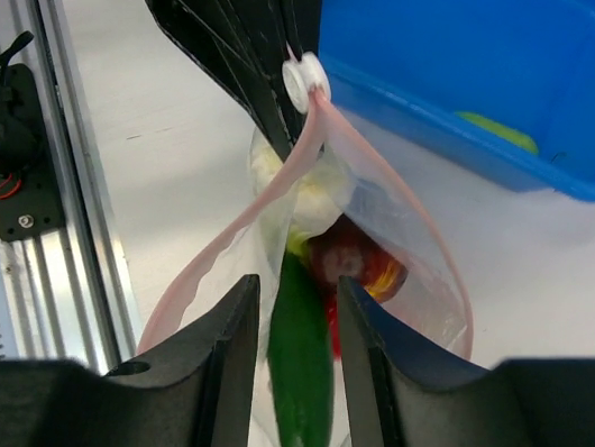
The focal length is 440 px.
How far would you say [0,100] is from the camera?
15.86 inches

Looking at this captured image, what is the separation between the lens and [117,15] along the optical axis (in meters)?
0.524

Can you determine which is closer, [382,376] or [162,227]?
[382,376]

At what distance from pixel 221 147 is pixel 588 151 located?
376 millimetres

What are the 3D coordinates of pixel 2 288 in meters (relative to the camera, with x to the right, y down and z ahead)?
(-0.317, 0.069, 0.471)

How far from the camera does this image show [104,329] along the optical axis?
0.464m

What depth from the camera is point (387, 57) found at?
51.1cm

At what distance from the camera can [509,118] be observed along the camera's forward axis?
19.59 inches

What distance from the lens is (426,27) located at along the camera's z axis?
1.698 feet

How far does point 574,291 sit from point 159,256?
451 mm

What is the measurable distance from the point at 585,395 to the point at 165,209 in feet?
1.582

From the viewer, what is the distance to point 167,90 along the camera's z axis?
0.507m

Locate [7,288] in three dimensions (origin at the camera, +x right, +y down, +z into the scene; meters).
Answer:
(-0.312, 0.069, 0.471)

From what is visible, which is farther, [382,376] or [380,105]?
[380,105]

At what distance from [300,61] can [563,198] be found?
0.458 metres

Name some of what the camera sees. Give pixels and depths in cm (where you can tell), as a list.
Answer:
- bin [477, 44]: 51.3 cm
- pale yellow stalk [314, 193]
- shiny red fruit [353, 262]
- glossy green cucumber [300, 403]: 26.2 cm

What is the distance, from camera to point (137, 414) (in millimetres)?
48

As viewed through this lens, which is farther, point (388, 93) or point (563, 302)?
point (563, 302)
